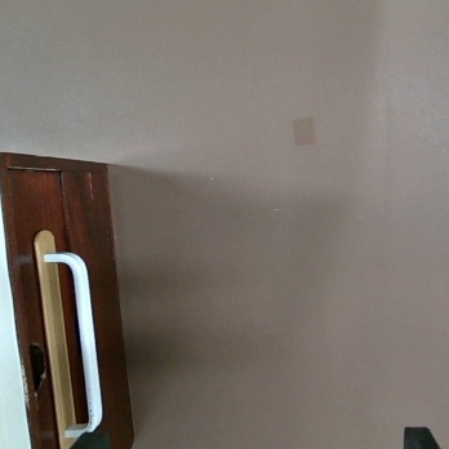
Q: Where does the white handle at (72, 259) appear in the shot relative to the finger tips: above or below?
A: In the shot, the white handle at (72, 259) is above the finger tips.
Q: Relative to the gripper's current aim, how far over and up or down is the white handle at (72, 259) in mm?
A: Adjust 175 mm left and 2 mm up.
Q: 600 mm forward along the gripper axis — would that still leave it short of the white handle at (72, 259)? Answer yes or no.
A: no
